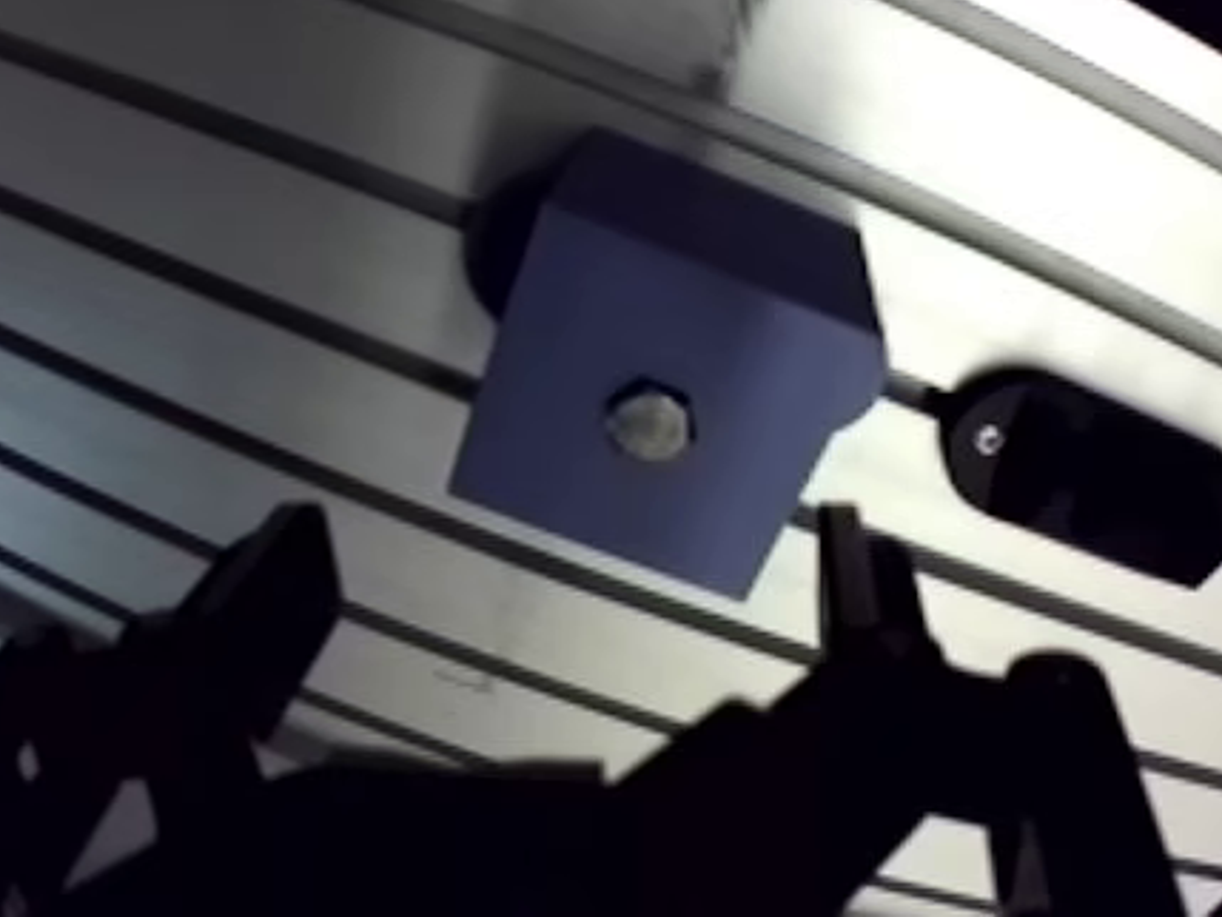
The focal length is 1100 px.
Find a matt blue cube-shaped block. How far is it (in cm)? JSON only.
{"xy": [690, 294], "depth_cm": 21.9}
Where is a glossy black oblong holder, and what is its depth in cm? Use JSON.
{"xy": [1069, 465], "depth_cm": 29.5}
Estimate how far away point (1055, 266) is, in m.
0.29
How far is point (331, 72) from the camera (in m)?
0.27
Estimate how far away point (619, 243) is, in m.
0.21
